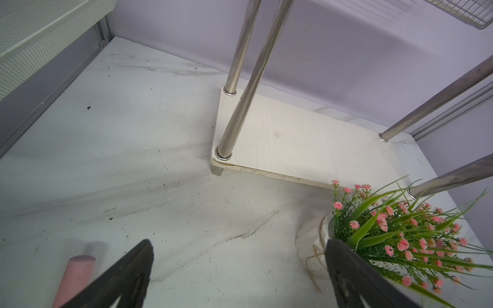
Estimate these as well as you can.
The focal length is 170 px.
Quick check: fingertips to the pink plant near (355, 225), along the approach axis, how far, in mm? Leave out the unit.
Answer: 92
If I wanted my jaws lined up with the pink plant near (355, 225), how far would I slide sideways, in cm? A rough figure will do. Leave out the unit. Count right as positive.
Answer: 14
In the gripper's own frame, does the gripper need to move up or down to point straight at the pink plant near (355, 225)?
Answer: down
